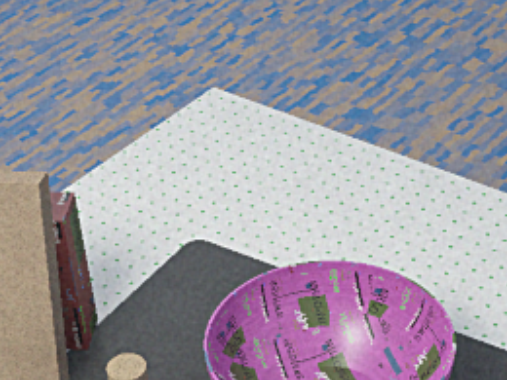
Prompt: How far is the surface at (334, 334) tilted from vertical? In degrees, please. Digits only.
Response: 50

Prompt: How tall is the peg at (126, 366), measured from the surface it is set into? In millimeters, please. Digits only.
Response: 54

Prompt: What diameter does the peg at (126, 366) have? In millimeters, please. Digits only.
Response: 25

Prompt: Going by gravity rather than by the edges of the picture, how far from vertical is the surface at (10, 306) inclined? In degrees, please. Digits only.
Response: 14

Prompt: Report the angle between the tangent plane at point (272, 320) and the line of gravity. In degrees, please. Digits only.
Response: 37

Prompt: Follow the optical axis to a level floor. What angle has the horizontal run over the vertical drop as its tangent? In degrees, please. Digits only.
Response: 55

